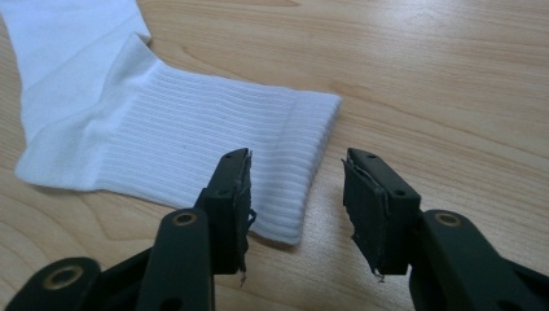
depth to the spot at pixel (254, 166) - 13.3 cm
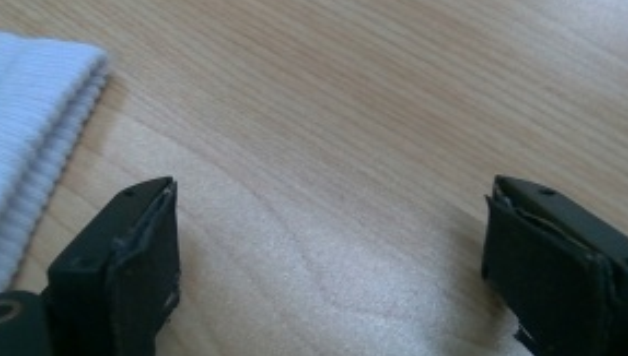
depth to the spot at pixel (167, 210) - 8.4 cm
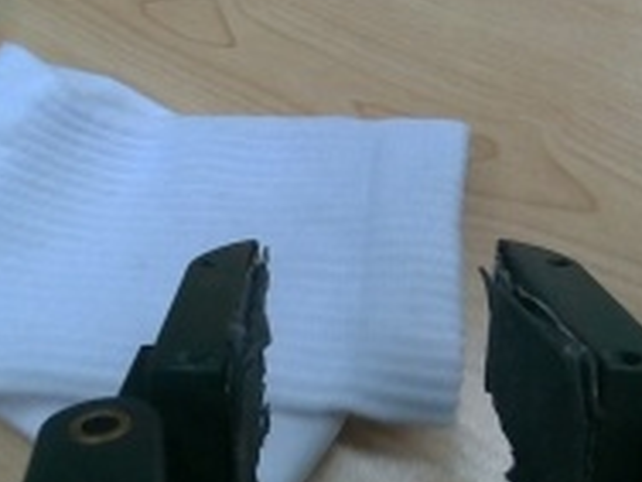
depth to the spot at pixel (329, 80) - 19.0 cm
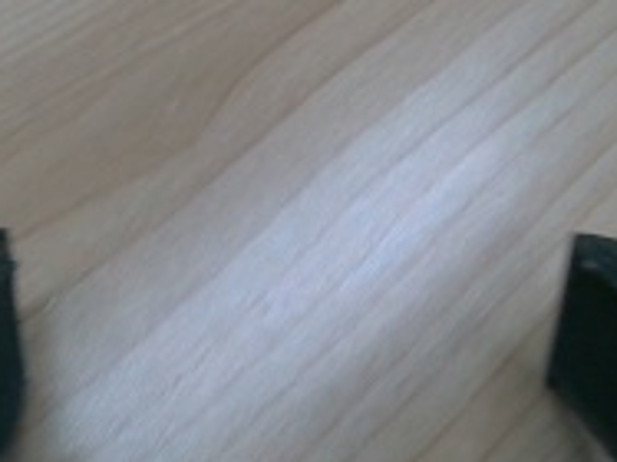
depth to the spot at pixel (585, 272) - 8.9 cm
